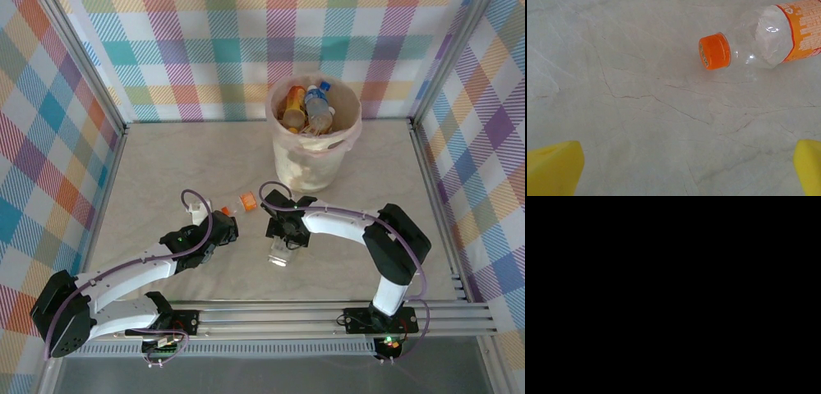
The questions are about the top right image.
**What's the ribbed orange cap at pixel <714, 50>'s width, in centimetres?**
2.8 cm

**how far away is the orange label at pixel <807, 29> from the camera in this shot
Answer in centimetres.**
17.8 cm

